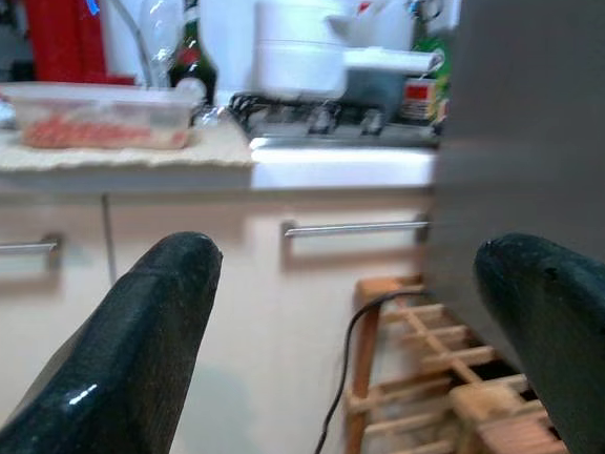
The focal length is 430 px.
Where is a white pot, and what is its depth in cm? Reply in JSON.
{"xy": [296, 58], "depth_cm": 77.3}
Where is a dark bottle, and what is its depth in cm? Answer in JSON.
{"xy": [193, 47], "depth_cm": 82.8}
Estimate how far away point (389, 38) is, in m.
0.856
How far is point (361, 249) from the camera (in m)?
0.555
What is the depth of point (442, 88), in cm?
88.2
